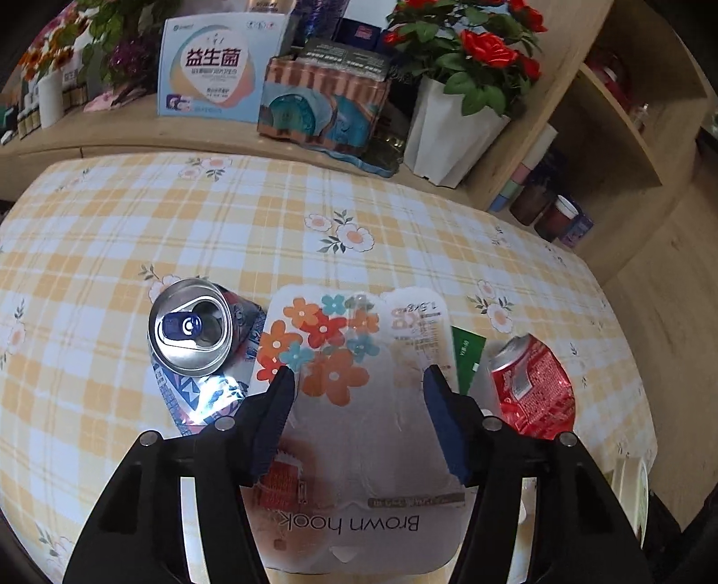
What's the depth to the flat white plastic wrapper at (354, 449)?
[1] 7.2 centimeters [2] 11.3 centimeters

[2]

If I drew a straight line from the spot at (448, 411) to the crushed red can at (529, 386), how long would it be?
[1] 14.5 centimeters [2] 7.0 centimeters

[1]

What's the depth to the crushed red can at (529, 386)?
[1] 28.2 centimeters [2] 17.8 centimeters

[2]

